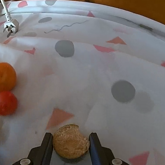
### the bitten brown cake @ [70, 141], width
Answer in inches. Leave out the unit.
1.1

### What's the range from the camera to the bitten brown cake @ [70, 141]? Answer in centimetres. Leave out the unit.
11.0

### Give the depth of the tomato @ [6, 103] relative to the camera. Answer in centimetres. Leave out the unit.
13.8

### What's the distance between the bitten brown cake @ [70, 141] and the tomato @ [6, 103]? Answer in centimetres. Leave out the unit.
8.3

